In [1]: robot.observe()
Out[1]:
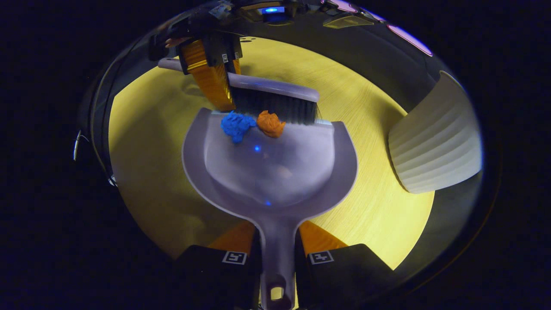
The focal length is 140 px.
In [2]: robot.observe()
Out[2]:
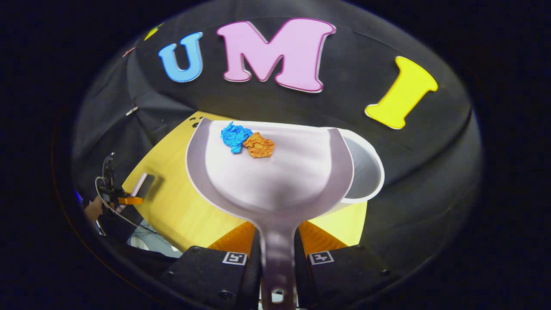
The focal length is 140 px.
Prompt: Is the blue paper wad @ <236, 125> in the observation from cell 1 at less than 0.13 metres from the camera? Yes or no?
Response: No

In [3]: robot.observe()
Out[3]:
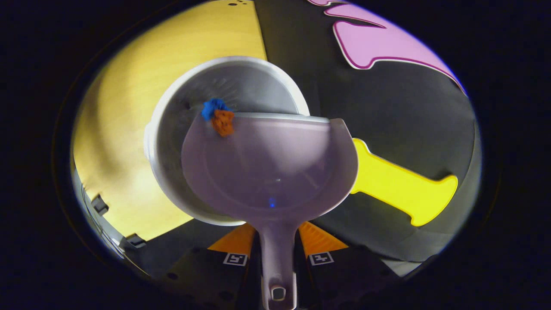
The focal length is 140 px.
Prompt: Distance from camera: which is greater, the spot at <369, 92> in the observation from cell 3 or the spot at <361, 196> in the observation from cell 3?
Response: spot at <361, 196> in the observation from cell 3

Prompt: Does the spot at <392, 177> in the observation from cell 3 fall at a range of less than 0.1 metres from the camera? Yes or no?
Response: No

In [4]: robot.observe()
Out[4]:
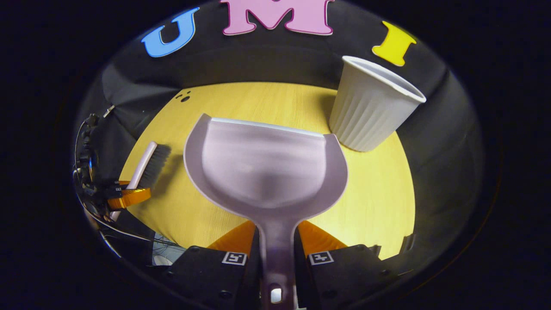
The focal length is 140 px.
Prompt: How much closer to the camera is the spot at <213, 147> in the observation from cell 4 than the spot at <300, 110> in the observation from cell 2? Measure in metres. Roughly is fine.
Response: 0.26

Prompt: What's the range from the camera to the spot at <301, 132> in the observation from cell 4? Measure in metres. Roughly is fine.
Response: 0.20

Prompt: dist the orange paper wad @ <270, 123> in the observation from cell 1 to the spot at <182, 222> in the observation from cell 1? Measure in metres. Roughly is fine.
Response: 0.19

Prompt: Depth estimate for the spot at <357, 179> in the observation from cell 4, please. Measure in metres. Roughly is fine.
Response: 0.21

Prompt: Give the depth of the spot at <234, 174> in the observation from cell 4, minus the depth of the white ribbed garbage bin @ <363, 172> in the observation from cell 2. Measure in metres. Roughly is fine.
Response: -0.15

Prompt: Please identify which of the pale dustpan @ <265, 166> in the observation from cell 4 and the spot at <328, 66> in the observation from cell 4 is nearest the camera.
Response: pale dustpan @ <265, 166> in the observation from cell 4

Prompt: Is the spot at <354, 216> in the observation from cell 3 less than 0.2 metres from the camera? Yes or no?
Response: No

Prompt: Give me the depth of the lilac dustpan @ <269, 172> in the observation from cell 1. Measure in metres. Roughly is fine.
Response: 0.17

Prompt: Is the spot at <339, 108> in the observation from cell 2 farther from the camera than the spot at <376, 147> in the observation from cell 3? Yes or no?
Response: Yes

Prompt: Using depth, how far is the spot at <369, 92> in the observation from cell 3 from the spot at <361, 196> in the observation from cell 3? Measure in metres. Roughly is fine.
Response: 0.23

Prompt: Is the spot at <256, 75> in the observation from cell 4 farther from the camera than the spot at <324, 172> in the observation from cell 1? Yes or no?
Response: Yes

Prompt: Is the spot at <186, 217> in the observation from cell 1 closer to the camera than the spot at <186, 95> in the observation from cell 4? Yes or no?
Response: Yes

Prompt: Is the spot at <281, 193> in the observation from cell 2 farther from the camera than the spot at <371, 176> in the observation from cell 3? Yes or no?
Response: No

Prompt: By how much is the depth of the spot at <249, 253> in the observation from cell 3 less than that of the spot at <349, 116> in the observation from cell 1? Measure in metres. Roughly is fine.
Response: 0.15

